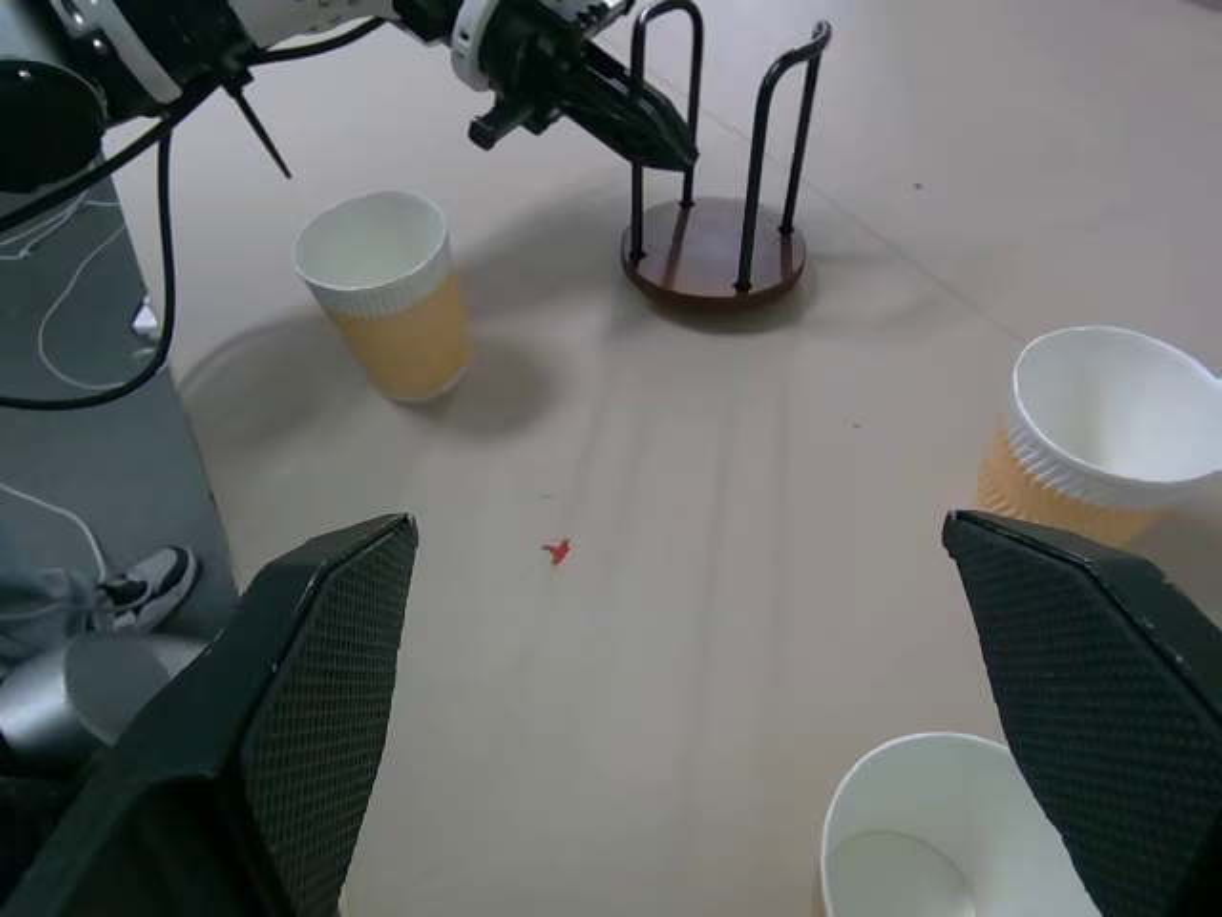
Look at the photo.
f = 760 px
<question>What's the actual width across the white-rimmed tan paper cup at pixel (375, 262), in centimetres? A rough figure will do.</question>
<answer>I'd put it at 6 centimetres.</answer>
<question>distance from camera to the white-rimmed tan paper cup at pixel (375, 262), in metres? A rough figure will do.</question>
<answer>About 0.38 metres from the camera.</answer>
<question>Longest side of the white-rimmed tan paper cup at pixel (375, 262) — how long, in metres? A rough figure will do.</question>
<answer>Roughly 0.10 metres.</answer>
